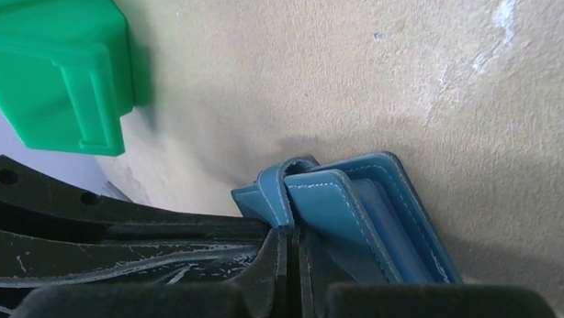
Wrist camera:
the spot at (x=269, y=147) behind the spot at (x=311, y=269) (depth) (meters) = 0.085
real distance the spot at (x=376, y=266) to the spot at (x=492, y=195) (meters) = 0.041
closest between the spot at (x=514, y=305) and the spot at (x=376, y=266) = spot at (x=514, y=305)
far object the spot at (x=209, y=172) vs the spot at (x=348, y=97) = spot at (x=209, y=172)
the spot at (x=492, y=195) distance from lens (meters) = 0.101
